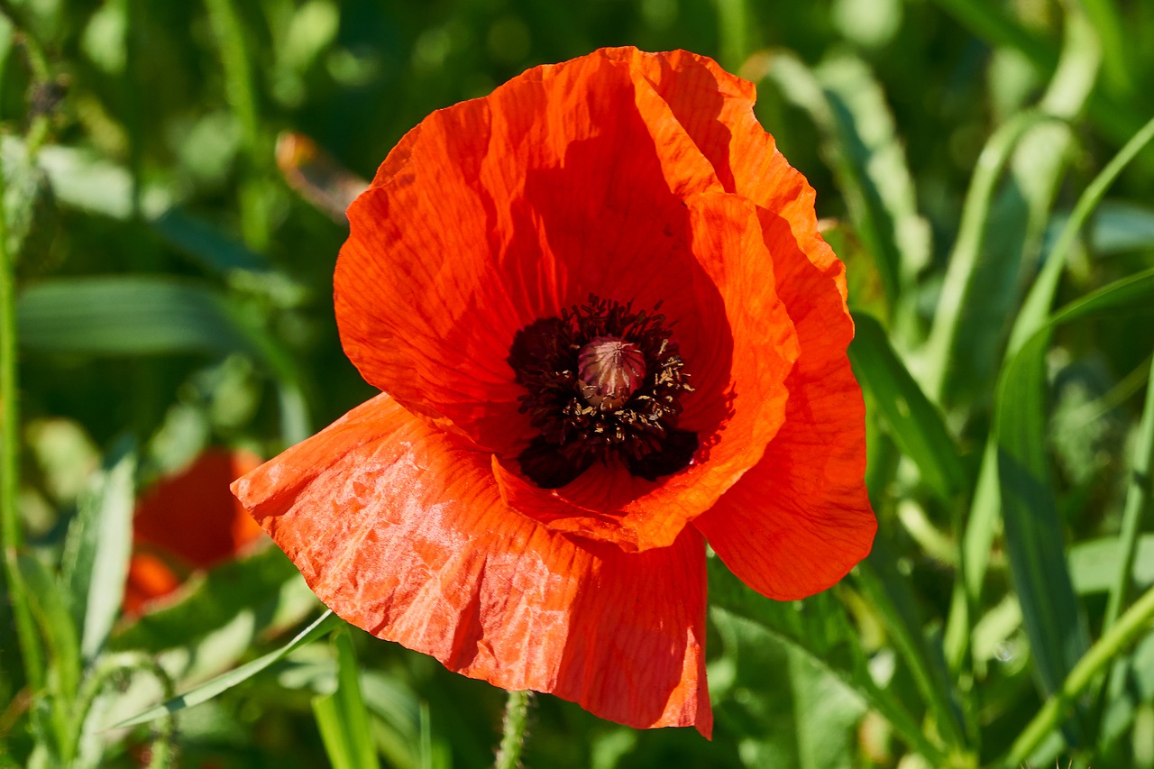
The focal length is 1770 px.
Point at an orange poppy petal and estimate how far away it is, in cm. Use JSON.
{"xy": [482, 571], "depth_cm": 19.0}
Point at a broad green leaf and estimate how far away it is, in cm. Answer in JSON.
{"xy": [864, 160], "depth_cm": 28.9}
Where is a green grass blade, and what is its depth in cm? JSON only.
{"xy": [1035, 518], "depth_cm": 22.9}
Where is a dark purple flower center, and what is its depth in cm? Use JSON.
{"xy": [600, 393], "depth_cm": 22.1}
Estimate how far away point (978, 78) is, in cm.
37.6
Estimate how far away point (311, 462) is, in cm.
19.5
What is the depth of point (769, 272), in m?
0.186
